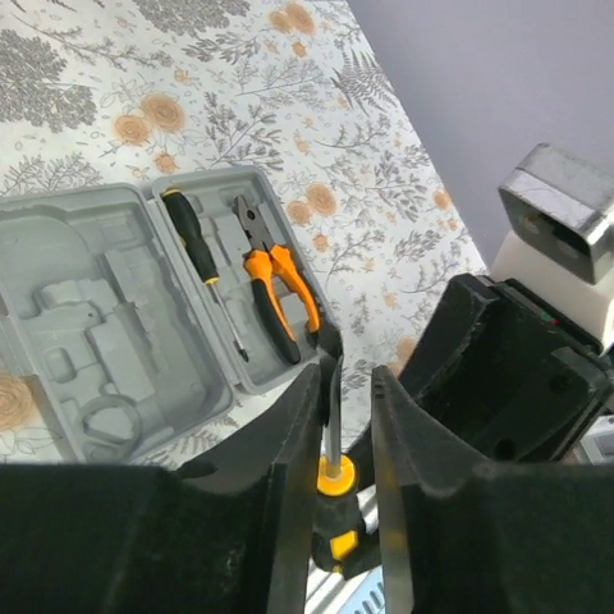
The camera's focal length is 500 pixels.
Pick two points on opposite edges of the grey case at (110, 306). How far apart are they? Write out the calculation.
True size ~ 25.7 cm
Edges: (4, 357), (287, 222)
Size in the image = sqrt((287 - 4)**2 + (357 - 222)**2) = 314 px
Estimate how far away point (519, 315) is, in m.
0.200
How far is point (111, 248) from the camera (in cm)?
38.9
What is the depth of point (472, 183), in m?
0.756
